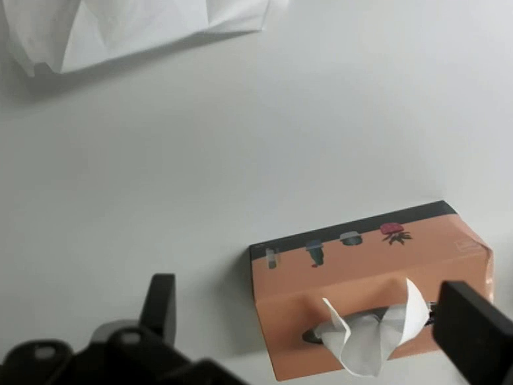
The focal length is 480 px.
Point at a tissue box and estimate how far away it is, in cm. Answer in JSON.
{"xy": [343, 280], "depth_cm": 48.8}
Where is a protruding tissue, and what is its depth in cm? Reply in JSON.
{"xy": [365, 348], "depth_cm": 44.4}
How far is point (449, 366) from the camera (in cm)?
71.0
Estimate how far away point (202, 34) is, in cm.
49.6
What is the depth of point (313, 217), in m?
0.591
